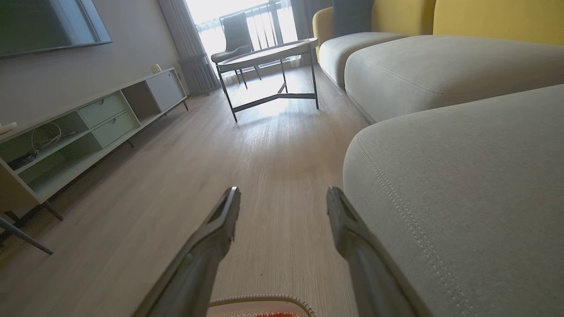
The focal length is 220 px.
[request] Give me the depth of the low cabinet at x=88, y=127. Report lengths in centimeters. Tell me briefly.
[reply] The camera sees the low cabinet at x=88, y=127 at a depth of 138 centimeters.
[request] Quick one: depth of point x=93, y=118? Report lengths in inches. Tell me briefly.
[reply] In this image, the depth of point x=93, y=118 is roughly 56 inches.
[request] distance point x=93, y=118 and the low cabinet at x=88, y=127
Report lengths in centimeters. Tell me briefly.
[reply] The distance of point x=93, y=118 from the low cabinet at x=88, y=127 is about 8 centimeters.
